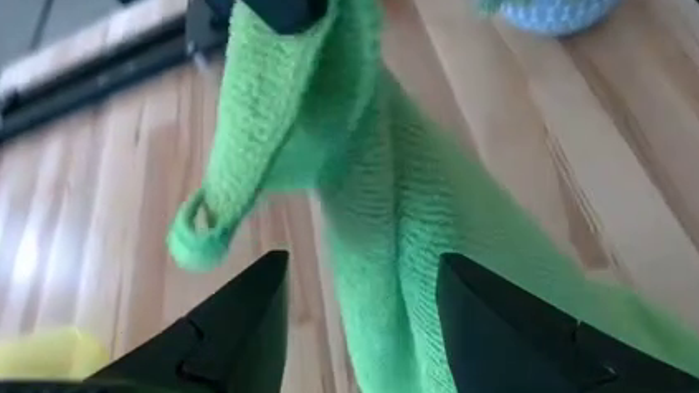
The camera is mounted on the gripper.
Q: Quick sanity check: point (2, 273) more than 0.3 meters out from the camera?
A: Yes
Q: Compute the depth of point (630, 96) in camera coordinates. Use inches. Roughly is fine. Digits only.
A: 14
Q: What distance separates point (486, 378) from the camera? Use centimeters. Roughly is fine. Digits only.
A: 8
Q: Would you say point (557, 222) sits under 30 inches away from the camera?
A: Yes
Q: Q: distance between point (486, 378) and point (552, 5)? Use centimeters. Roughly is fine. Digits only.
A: 33
